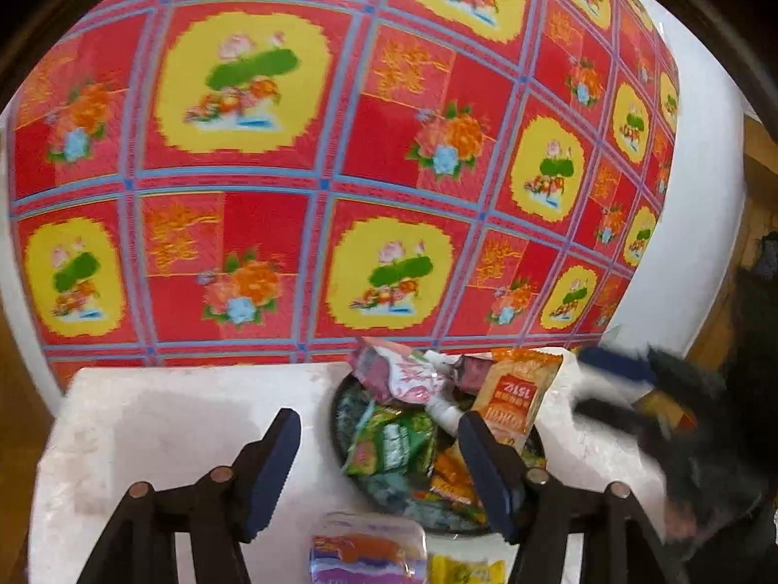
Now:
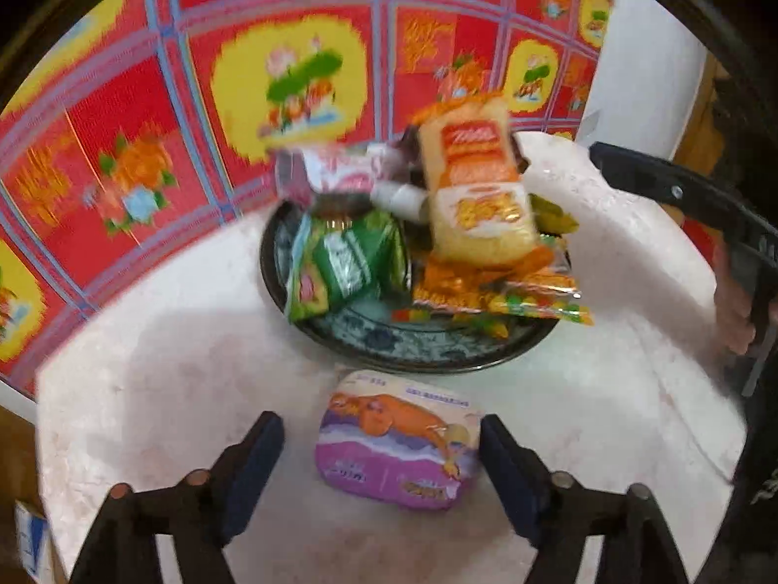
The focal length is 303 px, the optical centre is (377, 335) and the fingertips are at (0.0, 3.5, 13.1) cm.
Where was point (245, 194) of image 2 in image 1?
[319, 345]
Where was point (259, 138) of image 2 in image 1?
[349, 307]
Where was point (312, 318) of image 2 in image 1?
[359, 475]
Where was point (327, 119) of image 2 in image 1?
[403, 311]
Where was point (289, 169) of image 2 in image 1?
[372, 361]
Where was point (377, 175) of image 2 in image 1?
[432, 388]
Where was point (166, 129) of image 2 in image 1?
[287, 267]
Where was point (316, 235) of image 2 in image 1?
[377, 418]
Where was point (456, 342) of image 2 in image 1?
[446, 518]
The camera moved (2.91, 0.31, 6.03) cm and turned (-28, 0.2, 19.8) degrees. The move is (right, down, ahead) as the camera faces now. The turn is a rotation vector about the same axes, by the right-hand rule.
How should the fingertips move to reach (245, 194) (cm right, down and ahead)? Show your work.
Same point in image 1: (319, 345)
Lens distortion: too large to triangulate
Estimated depth ≈ 19.6 cm
Right of the camera ≈ -10.1 cm
Down from the camera ≈ -10.6 cm
From the fingertips = (right, down, depth) - fingertips = (-10.1, -10.6, 19.6) - (0.0, 3.5, 13.1) = (-10.1, -14.1, 6.5) cm
If I closed now, would that point be between the fingertips? no
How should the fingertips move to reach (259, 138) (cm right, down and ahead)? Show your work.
Same point in image 1: (349, 307)
Lens distortion: too large to triangulate
Estimated depth ≈ 16.8 cm
Right of the camera ≈ -8.3 cm
Down from the camera ≈ -13.8 cm
From the fingertips = (right, down, depth) - fingertips = (-8.3, -13.8, 16.8) - (0.0, 3.5, 13.1) = (-8.3, -17.3, 3.7) cm
If I closed now, would that point be between the fingertips? no
